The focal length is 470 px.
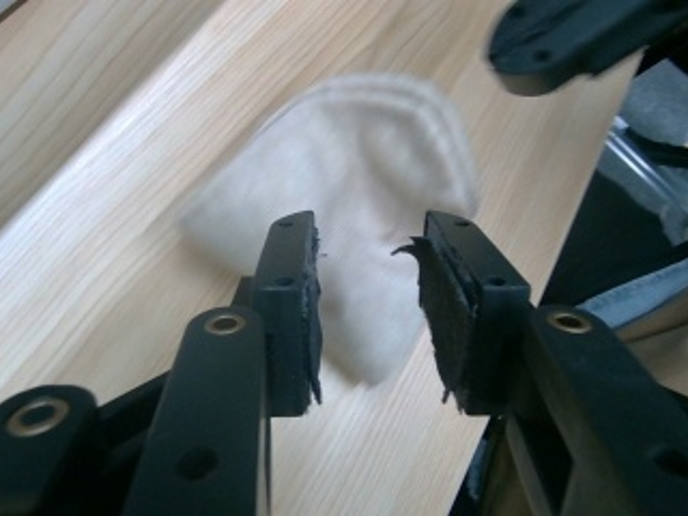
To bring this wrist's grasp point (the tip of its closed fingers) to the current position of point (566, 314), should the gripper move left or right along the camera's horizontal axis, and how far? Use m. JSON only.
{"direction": "right", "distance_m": 0.028}

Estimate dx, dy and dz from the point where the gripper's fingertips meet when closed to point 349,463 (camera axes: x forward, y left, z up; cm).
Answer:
(4.6, 0.6, -6.3)

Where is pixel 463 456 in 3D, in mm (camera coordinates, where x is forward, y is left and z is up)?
(175, -45, -75)

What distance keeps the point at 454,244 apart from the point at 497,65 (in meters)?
0.049

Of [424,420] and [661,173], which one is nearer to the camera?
[424,420]

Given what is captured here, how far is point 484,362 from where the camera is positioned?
84mm

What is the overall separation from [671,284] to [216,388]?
325 mm

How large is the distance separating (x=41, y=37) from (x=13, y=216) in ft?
0.203

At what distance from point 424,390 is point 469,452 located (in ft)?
0.097

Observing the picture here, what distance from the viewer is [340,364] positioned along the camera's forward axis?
0.166 metres

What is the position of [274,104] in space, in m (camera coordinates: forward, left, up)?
(0.177, 0.027, 0.059)

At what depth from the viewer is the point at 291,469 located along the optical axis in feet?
0.501

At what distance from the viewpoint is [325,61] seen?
7.44 inches

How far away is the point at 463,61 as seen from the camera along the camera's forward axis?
21.5 centimetres

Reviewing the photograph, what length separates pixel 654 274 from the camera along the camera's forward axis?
298mm

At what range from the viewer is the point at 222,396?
6.0cm

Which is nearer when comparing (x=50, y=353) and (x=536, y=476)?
(x=536, y=476)

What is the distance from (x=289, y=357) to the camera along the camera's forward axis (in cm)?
8.1

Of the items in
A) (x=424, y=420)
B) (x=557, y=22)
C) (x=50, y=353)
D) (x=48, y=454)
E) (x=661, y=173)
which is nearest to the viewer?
(x=48, y=454)

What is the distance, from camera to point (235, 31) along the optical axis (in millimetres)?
178

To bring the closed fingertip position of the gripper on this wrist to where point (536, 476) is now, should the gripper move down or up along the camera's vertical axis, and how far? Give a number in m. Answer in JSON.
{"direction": "down", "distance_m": 0.025}

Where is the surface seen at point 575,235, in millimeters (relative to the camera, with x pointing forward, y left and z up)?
(306, -151, 15)

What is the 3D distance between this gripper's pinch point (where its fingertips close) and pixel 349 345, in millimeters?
51

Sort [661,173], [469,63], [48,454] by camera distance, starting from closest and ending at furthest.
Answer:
[48,454] < [469,63] < [661,173]

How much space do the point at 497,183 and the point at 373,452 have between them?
0.407ft

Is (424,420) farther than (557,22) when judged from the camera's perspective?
Yes

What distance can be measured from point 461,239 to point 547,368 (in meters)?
0.036
